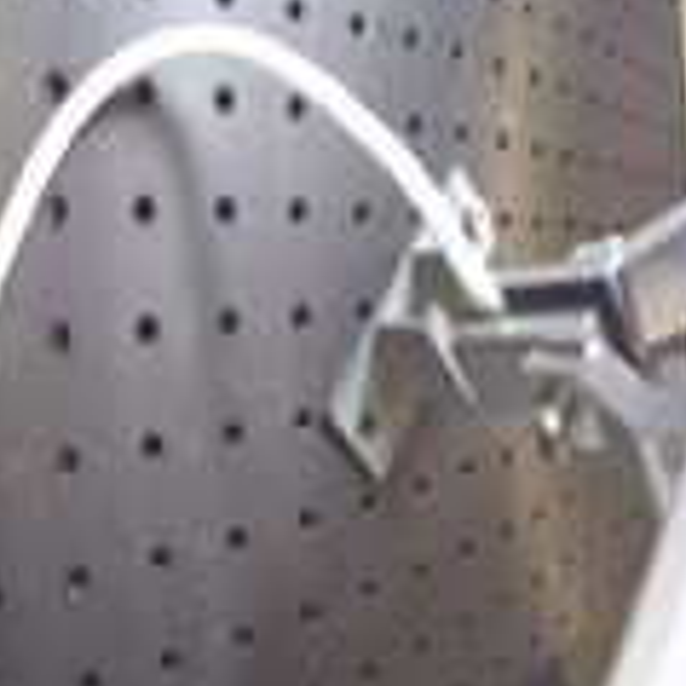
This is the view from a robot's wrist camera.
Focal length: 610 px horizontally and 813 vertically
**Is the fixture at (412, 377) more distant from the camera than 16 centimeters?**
Yes

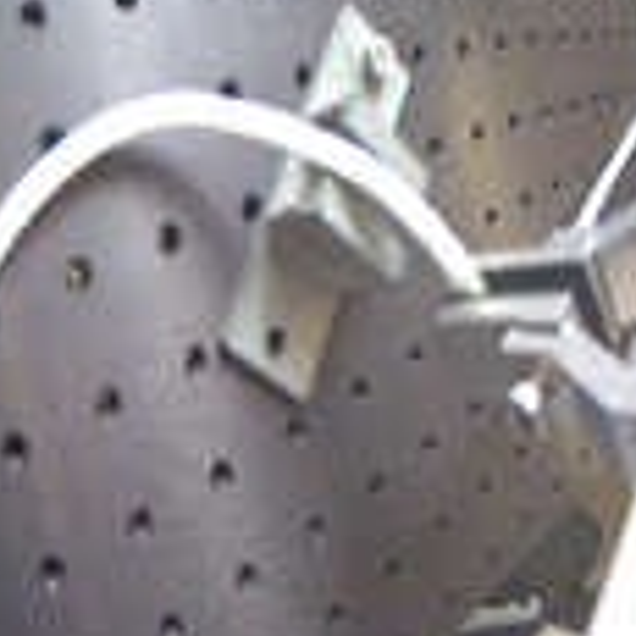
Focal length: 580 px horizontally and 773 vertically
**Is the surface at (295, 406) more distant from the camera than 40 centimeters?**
No

